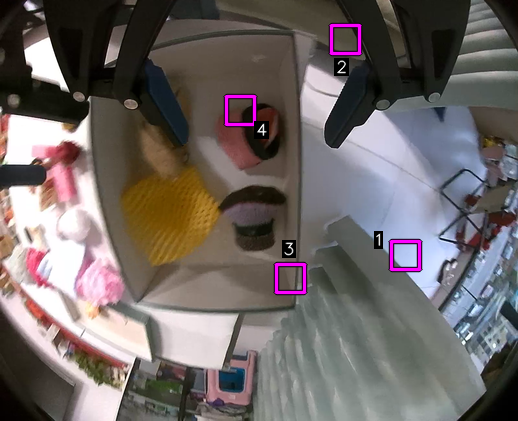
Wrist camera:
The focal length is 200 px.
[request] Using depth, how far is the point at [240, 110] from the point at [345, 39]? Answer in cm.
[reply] 58.3
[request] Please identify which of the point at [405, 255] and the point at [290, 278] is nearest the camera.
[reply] point at [290, 278]
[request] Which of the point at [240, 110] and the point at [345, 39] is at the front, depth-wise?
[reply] point at [240, 110]
